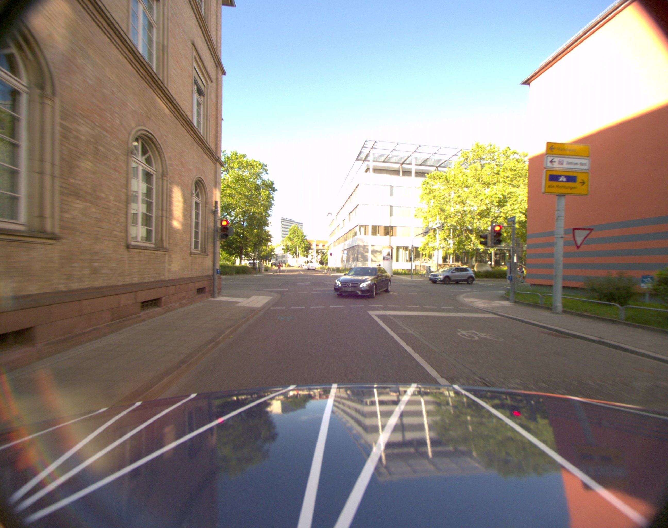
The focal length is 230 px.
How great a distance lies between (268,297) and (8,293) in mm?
8853

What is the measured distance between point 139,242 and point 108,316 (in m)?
2.35

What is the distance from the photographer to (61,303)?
3.70 meters

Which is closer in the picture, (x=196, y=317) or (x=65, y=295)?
(x=65, y=295)

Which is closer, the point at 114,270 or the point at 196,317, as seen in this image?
the point at 114,270

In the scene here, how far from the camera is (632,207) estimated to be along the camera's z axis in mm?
9167

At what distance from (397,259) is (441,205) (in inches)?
996

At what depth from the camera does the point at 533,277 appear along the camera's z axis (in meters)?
13.1

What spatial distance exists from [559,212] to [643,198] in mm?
2927

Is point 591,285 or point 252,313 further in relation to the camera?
point 591,285

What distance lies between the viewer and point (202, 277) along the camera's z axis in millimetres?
8741

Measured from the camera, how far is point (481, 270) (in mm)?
33623

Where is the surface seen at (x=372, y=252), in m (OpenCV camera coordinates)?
(6.81, -2.55, 43.53)

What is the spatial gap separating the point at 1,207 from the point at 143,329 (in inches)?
123

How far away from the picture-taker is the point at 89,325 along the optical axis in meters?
4.11

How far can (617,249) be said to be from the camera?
31.4 ft

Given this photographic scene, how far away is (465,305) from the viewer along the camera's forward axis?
1024 centimetres

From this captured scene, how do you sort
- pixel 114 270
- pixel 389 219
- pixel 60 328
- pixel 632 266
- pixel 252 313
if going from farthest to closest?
pixel 389 219 > pixel 632 266 > pixel 252 313 > pixel 114 270 > pixel 60 328

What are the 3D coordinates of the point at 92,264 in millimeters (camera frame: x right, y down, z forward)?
(-4417, -34, 4264)

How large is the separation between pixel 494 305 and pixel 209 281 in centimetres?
1209

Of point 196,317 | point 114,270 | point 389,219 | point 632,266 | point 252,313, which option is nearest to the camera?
point 114,270

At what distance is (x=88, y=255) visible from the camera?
4185 millimetres

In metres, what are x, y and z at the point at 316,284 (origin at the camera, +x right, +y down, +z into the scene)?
(-1.50, 1.38, 18.52)
